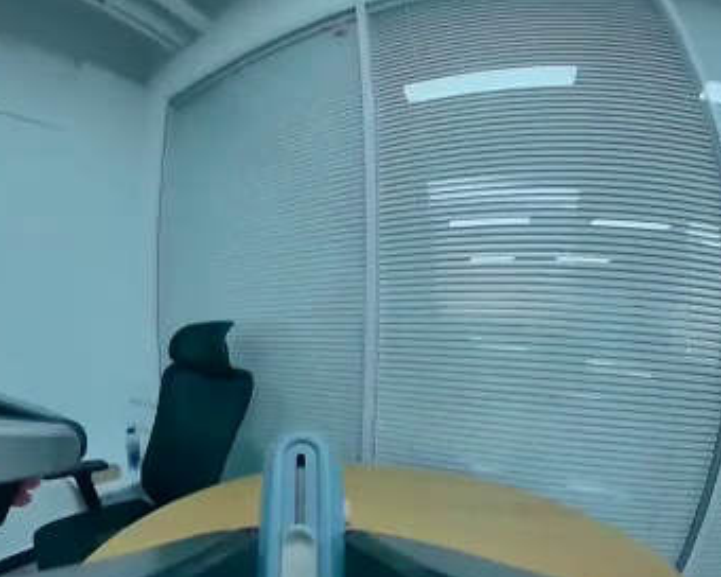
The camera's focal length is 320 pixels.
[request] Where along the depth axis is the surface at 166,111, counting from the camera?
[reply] The depth is 5.1 feet.
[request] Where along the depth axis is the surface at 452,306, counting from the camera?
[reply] The depth is 3.1 feet.
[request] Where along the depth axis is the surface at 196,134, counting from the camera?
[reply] The depth is 4.8 feet.
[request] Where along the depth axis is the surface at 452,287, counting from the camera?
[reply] The depth is 3.1 feet.
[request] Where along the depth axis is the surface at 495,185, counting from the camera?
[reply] The depth is 3.1 feet.
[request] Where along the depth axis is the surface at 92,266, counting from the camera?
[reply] The depth is 4.3 feet.
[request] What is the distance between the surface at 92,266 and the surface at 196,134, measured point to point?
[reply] Close to 2.7 feet.
